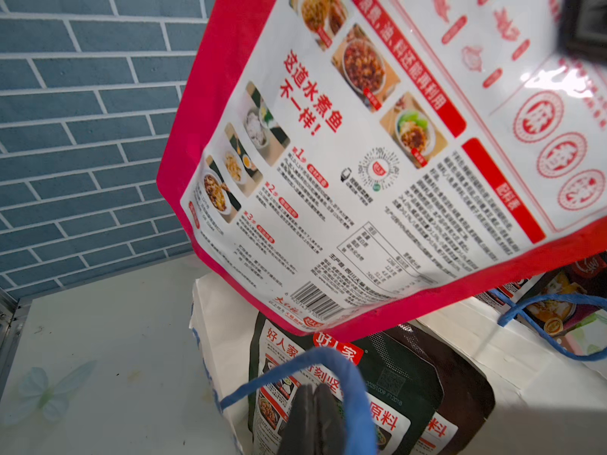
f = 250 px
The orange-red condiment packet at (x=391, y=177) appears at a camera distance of 108 millimetres.
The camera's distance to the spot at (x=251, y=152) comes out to 136 millimetres.
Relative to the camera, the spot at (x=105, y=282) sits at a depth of 556 millimetres.
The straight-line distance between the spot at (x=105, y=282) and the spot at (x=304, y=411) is 645 millimetres.
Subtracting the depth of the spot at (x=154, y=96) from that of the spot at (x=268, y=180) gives -323 millimetres.
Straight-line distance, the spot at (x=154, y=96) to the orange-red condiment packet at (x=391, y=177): 493 millimetres.
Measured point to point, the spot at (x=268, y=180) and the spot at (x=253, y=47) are 55 millimetres apart.
